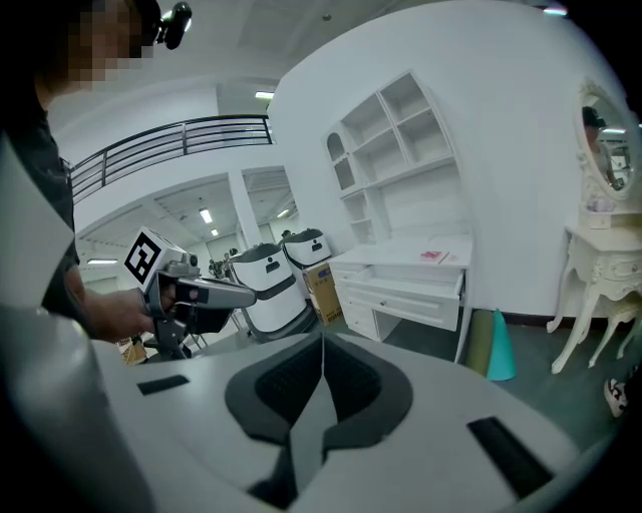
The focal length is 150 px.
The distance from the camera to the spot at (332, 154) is 50 in.
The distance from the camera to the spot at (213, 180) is 79 in.
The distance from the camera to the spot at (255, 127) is 92 in.
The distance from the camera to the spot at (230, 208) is 156 in.
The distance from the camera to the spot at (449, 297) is 16 in.
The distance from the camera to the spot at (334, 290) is 65 in.
